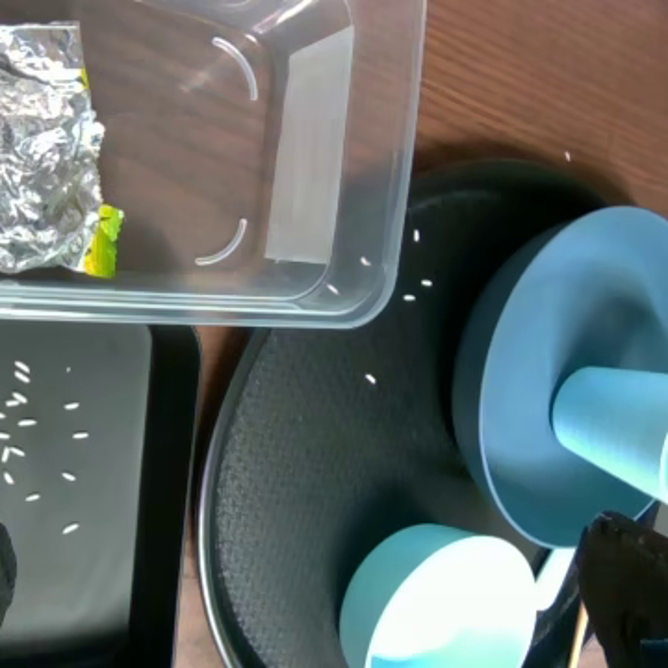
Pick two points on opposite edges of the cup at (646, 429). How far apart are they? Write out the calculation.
Actual span ≈ 6.7 cm
Opposite edges: (639, 489), (653, 373)
Span in pixels = √((653 − 639)² + (489 − 373)²) = 117 px
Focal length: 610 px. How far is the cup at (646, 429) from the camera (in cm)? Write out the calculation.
Depth = focal length × actual span ÷ span in pixels = 610 × 6.7 ÷ 117 = 34.9 cm
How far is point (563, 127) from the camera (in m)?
0.37
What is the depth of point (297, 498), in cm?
31.8
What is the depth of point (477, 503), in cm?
38.1
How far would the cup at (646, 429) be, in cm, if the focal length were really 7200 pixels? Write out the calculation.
Depth = focal length × actual span ÷ span in pixels = 7200 × 6.7 ÷ 117 = 412.3 cm
